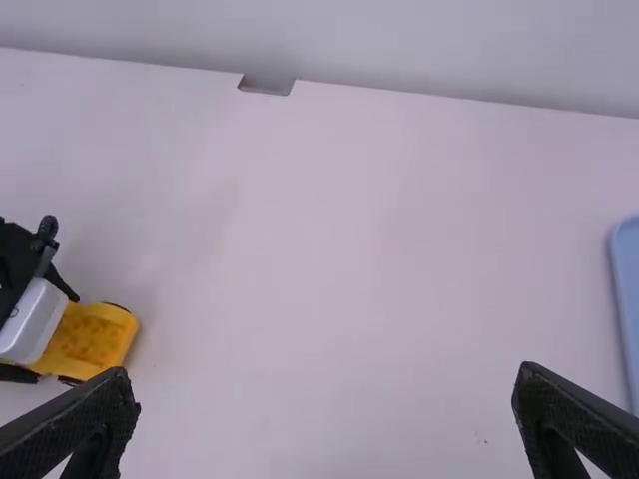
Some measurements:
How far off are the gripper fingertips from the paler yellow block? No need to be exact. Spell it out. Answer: twenty-six centimetres
